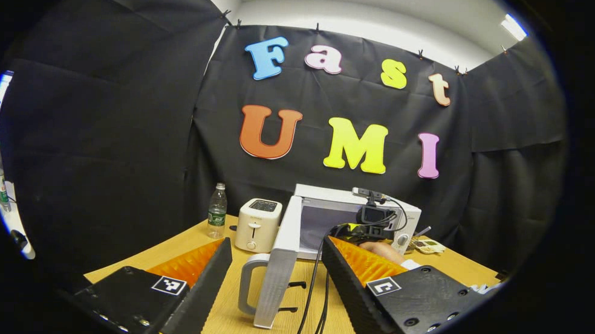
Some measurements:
From the lens, the bottle at (216, 211) is about 0.549 meters away.
The camera is separated from pixel (425, 110) by 0.927 meters.
Looking through the camera, pixel (306, 136) is about 0.936 meters away.
The Euclidean distance from the bottle at (216, 211) to pixel (277, 14) measures 1.452 meters.
The distance between the lens and pixel (322, 62) is 0.959 meters.
The camera sees pixel (277, 14) at a depth of 0.951 meters.
The range from the camera to pixel (273, 176) is 0.906 meters.
